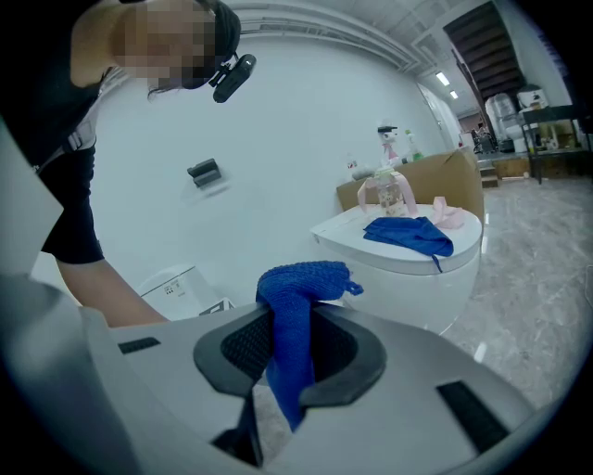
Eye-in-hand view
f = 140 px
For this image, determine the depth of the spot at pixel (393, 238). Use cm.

about 33.6 cm

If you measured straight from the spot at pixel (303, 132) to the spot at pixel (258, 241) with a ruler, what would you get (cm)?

about 88.8 cm

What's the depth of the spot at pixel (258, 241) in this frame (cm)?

about 90.0 cm

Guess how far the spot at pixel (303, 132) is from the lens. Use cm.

about 93.3 cm

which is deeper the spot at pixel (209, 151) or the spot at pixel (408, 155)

the spot at pixel (209, 151)

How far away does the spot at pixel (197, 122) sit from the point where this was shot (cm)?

about 70.4 cm

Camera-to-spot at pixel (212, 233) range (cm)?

about 81.2 cm

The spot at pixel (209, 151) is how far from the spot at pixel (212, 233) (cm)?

about 54.0 cm

